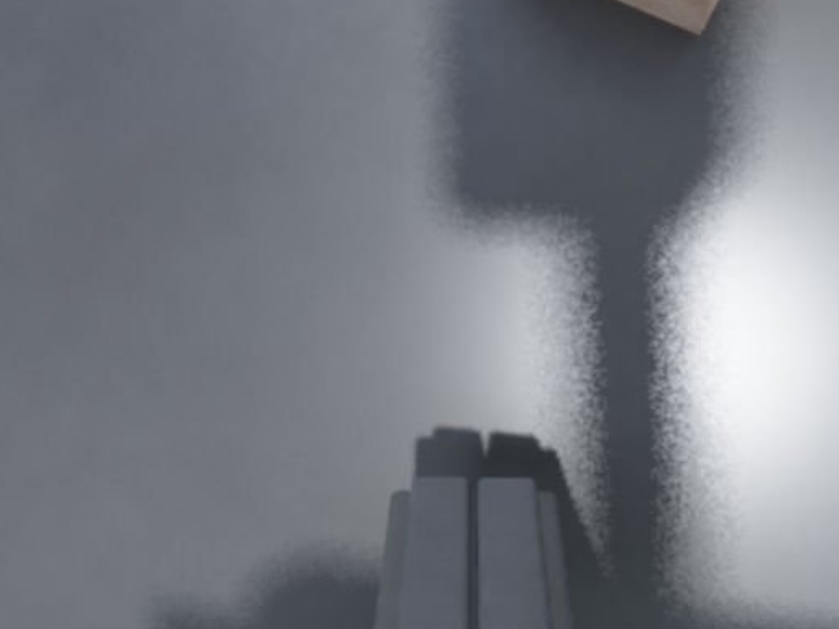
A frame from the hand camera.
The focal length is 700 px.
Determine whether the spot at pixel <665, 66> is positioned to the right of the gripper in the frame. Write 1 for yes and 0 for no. 1
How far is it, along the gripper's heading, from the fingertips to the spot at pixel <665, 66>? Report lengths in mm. around 34 mm
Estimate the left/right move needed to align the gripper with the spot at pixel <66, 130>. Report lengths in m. left: 0.070 m
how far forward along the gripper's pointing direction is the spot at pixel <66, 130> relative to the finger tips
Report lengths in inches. around 2.1 in
